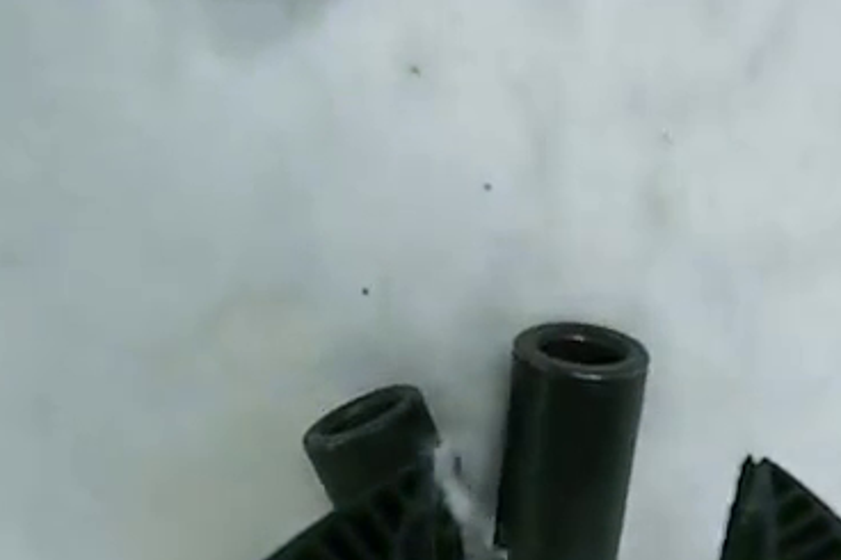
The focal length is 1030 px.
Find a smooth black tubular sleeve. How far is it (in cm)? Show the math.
Position in the image: (577, 408)
Endpoints: (503, 453), (632, 468)
Apparent size = √((632 - 503)² + (468 - 453)²) = 130 px
Physical size ≈ 2.0 cm
Depth = focal length × physical size / apparent size = 1030 × 2.0 / 130 = 15.8 cm
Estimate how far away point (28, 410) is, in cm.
17.9
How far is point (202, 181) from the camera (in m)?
0.163
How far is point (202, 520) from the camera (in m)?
0.180
